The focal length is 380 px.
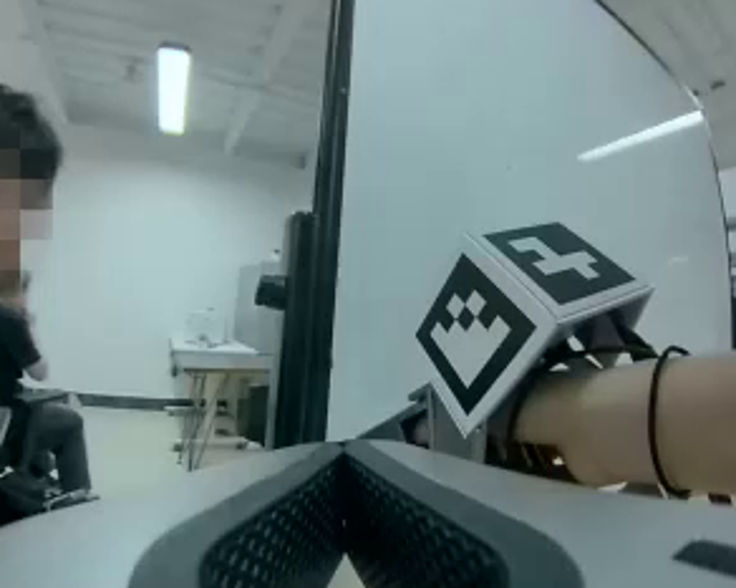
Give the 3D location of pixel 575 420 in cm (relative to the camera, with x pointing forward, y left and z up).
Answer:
(15.1, -8.9, -5.5)

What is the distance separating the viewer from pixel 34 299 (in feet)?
9.167

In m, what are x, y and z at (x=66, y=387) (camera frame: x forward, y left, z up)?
(2.929, 2.761, -0.927)

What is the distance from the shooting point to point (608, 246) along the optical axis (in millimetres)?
508

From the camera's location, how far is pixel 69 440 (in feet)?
3.956

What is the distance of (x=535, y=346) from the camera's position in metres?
0.151

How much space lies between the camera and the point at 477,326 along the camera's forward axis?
17.7 centimetres

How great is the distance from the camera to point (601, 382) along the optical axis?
149mm

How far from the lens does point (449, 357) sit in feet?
0.615

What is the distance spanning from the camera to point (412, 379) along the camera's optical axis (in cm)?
34.3

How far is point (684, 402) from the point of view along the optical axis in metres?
0.116
